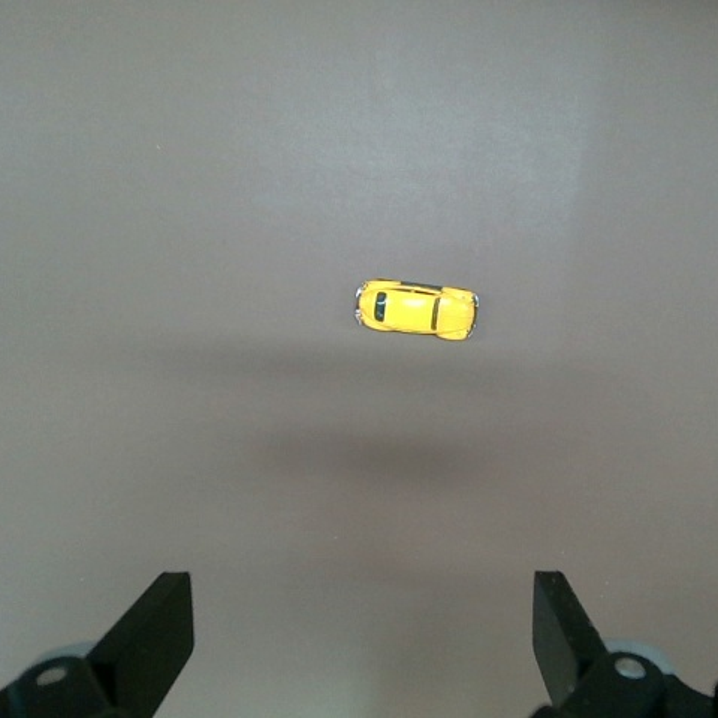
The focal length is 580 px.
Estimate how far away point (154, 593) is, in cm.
13.7
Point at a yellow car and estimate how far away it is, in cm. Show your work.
Pixel: (391, 305)
Edge pixels: (356, 301), (477, 317)
Apparent size = √((477 - 356)² + (317 - 301)²) = 122 px
Physical size ≈ 11.0 cm
Depth = focal length × physical size / apparent size = 580 × 11.0 / 122 = 52.3 cm
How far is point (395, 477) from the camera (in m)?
0.583
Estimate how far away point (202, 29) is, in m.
0.497
